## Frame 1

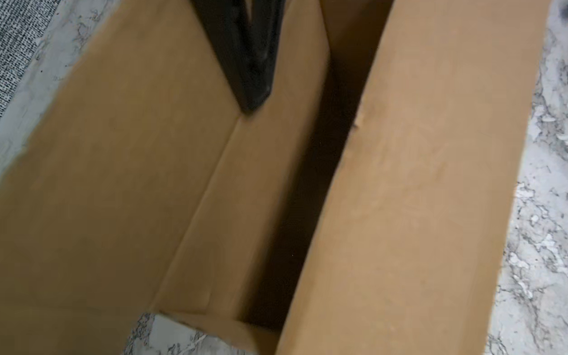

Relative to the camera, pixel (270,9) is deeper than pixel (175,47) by 2 cm.
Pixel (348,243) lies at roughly 8 cm from the camera.
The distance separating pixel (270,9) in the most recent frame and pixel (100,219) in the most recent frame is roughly 8 cm.
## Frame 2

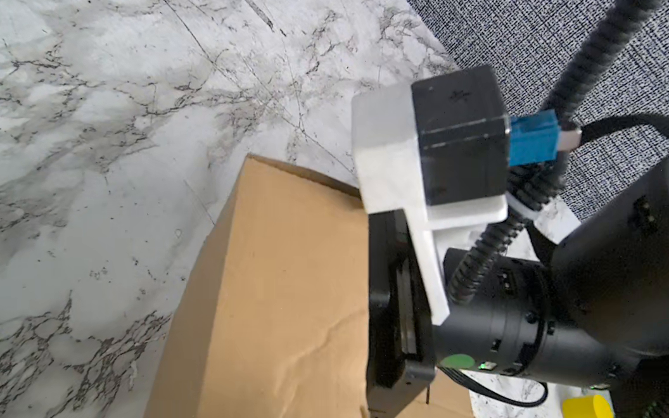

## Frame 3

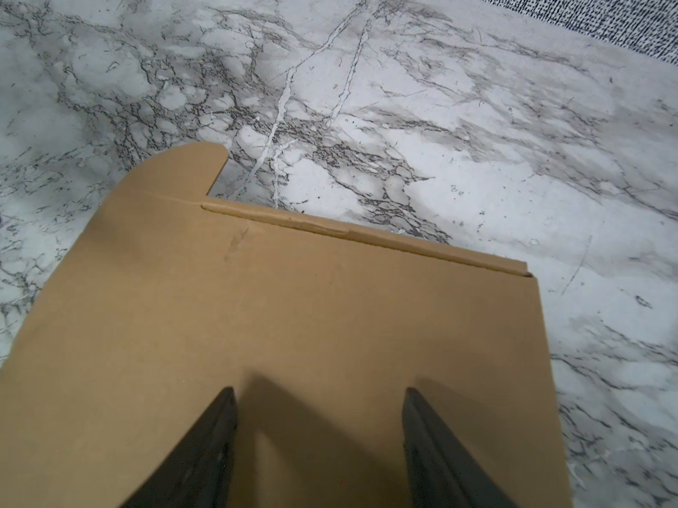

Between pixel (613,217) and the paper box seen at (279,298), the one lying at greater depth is pixel (613,217).
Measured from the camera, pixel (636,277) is 19 cm away.
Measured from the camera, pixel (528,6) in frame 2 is 66 cm away.
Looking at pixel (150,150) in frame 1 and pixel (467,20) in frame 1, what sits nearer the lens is pixel (150,150) in frame 1.
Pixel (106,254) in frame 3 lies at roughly 12 cm from the camera.
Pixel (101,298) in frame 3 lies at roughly 11 cm from the camera.
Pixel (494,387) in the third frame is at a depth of 11 cm.
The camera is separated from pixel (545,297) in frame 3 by 18 cm.
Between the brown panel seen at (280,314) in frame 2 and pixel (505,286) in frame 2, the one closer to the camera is the brown panel seen at (280,314) in frame 2.
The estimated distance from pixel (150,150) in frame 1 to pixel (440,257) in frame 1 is 8 cm.
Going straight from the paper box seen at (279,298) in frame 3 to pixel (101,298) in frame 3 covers 7 cm.
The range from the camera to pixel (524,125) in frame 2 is 14 cm.
